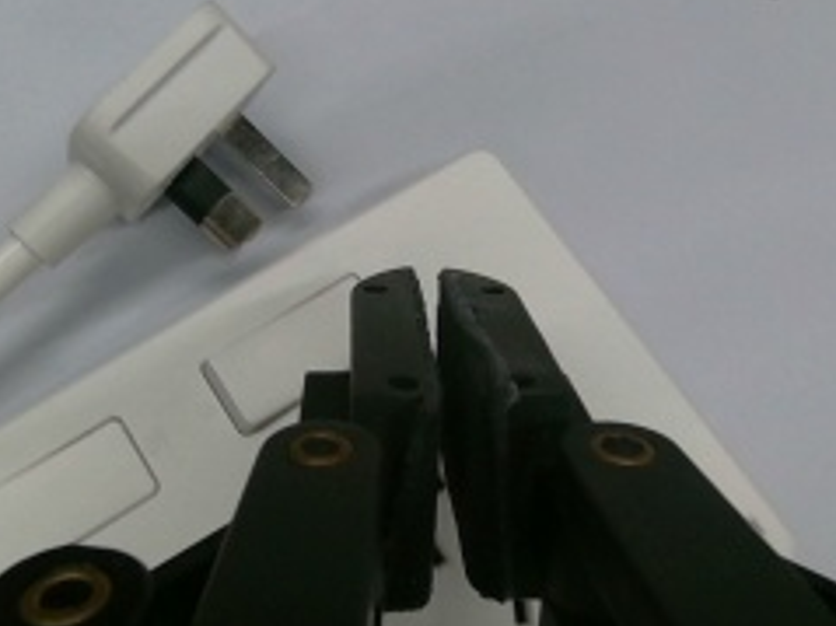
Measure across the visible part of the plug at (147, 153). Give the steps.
Physical size ≈ 3.4 cm
Opposite edges: (99, 102), (236, 247)
Apparent size = √((236 − 99)² + (247 − 102)²) = 199 px
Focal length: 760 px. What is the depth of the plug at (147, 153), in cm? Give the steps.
Distance = focal length × physical size ÷ apparent size = 760 × 3.4 ÷ 199 = 13.0 cm
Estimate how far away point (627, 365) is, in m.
0.124
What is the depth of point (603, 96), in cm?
16.9
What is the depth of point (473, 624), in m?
0.111
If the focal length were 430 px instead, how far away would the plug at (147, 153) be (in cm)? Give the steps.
Distance = focal length × physical size ÷ apparent size = 430 × 3.4 ÷ 199 = 7.3 cm
